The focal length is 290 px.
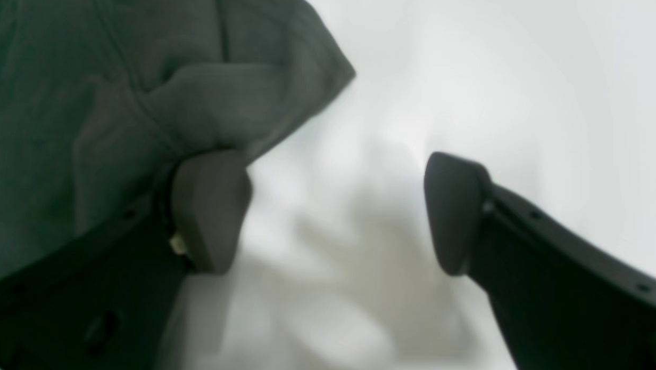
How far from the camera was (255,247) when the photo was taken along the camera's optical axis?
0.416 feet

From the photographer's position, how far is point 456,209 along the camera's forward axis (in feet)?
0.27

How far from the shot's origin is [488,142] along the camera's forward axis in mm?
136

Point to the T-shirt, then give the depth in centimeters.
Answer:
(123, 102), 11.6 centimeters

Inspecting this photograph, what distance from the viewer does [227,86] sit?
4.51 inches

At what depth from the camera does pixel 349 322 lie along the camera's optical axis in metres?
0.12

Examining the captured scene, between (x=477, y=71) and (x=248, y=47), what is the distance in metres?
0.11

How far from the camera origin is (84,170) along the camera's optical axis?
0.11 meters

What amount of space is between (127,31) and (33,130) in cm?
5.5

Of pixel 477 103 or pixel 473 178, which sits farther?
pixel 477 103

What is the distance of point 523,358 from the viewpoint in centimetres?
6.5

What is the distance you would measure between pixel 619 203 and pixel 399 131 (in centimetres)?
10.4

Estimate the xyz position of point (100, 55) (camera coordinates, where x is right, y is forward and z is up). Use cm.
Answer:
(-9.4, 12.0, 5.3)

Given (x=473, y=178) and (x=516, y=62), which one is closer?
(x=473, y=178)

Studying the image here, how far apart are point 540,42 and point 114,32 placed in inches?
7.94

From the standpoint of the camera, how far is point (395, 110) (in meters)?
0.14

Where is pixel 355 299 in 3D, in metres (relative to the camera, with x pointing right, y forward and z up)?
(0.012, 0.120, -0.048)
